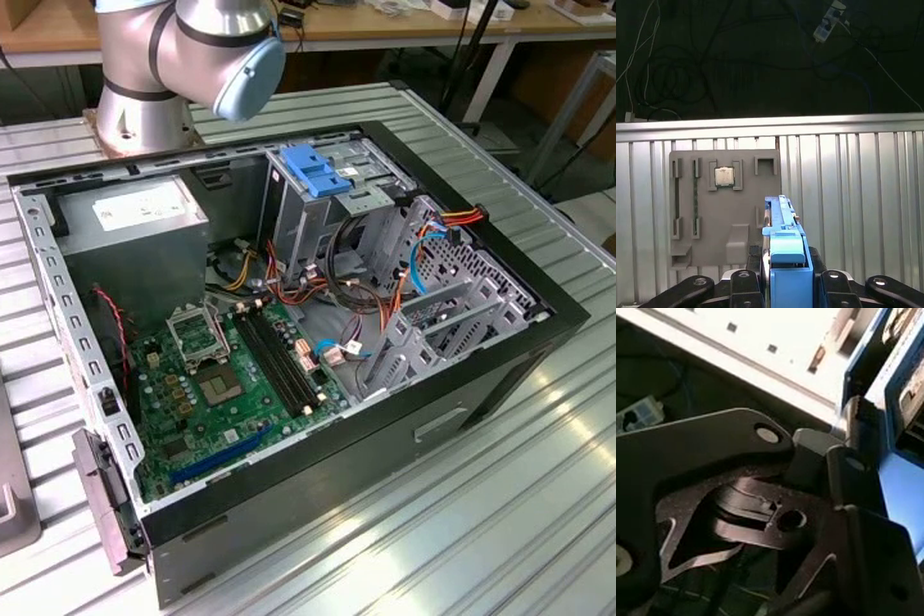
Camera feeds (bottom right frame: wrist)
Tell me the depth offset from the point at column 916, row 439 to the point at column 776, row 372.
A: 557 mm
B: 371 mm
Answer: B
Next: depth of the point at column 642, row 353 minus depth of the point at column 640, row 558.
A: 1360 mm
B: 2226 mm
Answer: A
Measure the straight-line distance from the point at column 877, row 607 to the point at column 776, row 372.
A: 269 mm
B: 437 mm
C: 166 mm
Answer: B
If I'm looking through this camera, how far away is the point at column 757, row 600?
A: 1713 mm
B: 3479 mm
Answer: A
